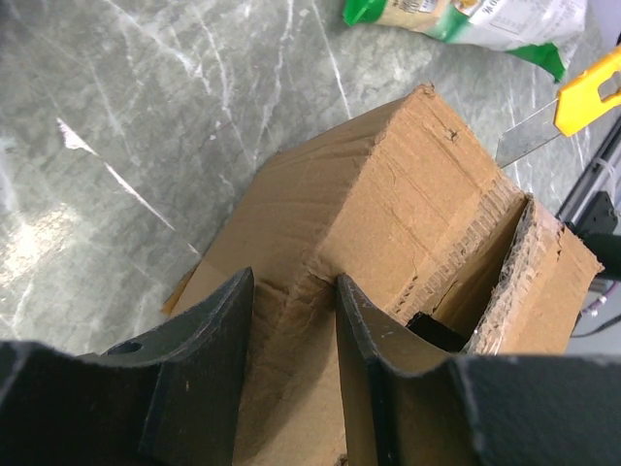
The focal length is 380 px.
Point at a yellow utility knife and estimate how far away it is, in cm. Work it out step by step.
Location: (578, 106)
Edge pixels: (555, 100), (578, 130)
Apparent size = √((578 − 555)² + (130 − 100)²) = 38 px
Actual size ≈ 1.7 cm
Depth = focal length × actual size / apparent size = 380 × 1.7 / 38 = 17.0 cm
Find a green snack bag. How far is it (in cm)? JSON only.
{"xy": [539, 31], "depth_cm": 35.4}
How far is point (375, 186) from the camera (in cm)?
14.3
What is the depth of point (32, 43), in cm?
22.9
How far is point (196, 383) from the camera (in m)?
0.075
